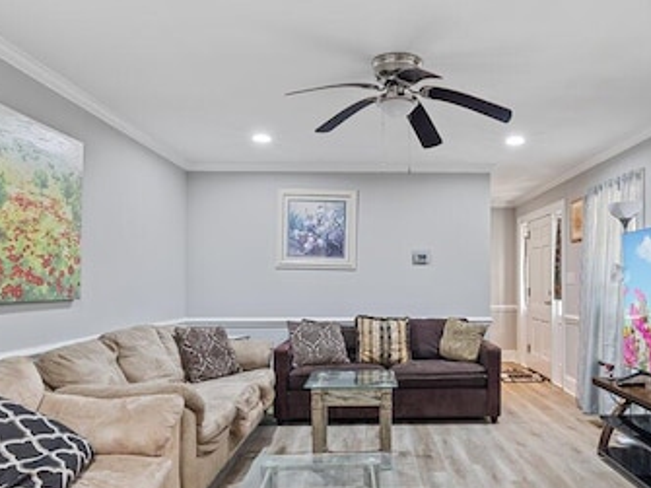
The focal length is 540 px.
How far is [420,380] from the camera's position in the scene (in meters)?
4.49

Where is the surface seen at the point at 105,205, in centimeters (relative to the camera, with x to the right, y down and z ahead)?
(-151, -26, 406)

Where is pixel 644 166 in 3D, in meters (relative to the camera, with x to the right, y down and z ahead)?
(2.54, -0.62, 4.07)

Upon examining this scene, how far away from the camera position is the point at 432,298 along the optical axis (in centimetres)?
553

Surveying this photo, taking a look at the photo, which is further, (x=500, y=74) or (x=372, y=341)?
(x=372, y=341)

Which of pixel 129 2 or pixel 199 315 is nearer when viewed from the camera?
pixel 129 2

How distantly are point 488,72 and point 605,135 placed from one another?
179 centimetres

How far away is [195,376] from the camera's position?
13.8 ft

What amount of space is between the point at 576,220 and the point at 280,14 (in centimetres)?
412

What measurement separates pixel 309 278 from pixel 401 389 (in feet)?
5.29

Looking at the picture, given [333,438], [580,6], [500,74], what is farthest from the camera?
[333,438]

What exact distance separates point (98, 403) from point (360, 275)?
3.32 m

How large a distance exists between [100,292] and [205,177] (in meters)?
2.15

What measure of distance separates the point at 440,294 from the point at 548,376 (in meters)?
2.08

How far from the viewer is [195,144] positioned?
496cm

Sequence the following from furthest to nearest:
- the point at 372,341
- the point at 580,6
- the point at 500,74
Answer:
the point at 372,341 → the point at 500,74 → the point at 580,6

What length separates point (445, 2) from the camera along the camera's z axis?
230 cm

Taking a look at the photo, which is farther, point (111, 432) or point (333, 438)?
point (333, 438)

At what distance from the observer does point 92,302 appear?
3796mm

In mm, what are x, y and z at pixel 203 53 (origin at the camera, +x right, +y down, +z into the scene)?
(-607, -969, 2963)

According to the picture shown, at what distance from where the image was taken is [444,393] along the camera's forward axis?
4471mm

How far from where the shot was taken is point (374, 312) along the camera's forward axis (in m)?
5.55

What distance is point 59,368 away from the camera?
2.95 m
